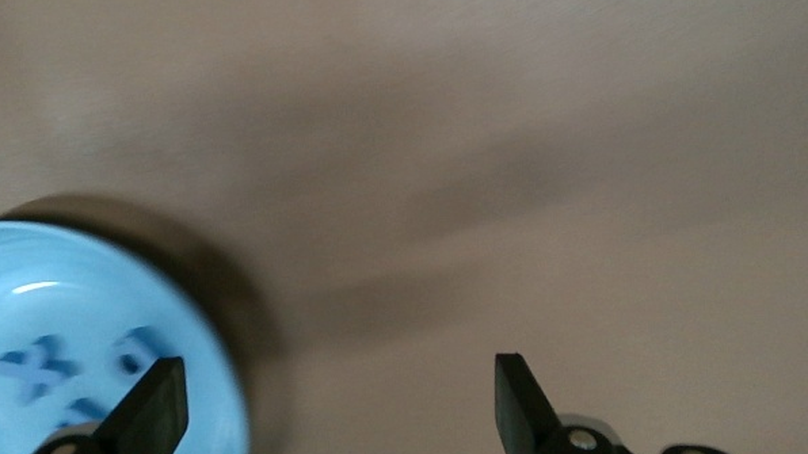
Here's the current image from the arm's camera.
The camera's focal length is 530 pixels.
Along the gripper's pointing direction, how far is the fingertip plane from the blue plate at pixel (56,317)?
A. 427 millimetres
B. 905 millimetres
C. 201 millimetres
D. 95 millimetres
D
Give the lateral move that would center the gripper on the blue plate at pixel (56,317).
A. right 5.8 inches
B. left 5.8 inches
B
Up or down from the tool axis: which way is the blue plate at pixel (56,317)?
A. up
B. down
B
